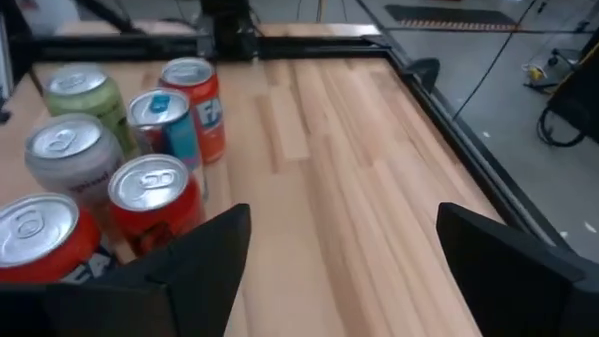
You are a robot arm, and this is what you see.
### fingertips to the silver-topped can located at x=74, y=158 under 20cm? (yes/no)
no

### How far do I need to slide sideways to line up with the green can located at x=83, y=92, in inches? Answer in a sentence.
Compared with the fingertips, the green can located at x=83, y=92 sits off to the side by 9.3in to the left.

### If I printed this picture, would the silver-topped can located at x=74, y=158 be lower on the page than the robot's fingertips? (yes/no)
No.

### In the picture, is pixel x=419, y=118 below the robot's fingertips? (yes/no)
No.

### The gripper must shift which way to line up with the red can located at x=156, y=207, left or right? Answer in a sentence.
From the hand's current position, the red can located at x=156, y=207 is to the left.

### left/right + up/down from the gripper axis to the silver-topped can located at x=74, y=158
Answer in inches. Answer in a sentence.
In the end effector's frame, pointing the fingers straight at the silver-topped can located at x=74, y=158 calls for a shift of 7.9in to the left and 1.3in down.

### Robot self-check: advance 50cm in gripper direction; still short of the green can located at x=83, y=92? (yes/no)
no

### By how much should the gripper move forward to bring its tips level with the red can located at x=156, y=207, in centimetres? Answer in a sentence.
To be level with the red can located at x=156, y=207, the gripper must still advance 10.1cm.

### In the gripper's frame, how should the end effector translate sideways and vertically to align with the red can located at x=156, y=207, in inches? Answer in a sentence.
The alignment correction needed for the red can located at x=156, y=207 in the end effector's frame is 4.8in to the left and 2.1in down.

